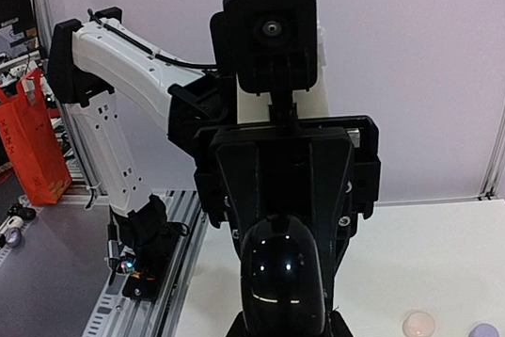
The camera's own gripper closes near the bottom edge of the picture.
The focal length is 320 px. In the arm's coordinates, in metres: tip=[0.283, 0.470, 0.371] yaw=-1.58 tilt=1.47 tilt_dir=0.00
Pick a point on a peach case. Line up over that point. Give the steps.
Peach case: pixel (419, 326)
Spot straight below the gripper: (288, 326)
Gap right in the picture ≈ 0.186 m
Gap up in the picture ≈ 0.173 m
Picture right, in the arm's axes = (cos(yaw), sin(yaw)) = (cos(-1.58), sin(-1.58)) = (-0.009, -1.000)
Picture up, in the arm's axes = (-sin(yaw), cos(yaw)) = (1.000, -0.009)
Move = gap right × picture right + gap up × picture up = 0.186 × (-0.009, -1.000) + 0.173 × (1.000, -0.009) = (0.171, -0.188) m
New position = tip + move = (0.283, 0.470) + (0.171, -0.188) = (0.454, 0.282) m
Length of the move = √(0.171² + (-0.188)²) = 0.254 m
Lined up to begin with (within 0.02 m)? 0.254 ≥ 0.02, so no
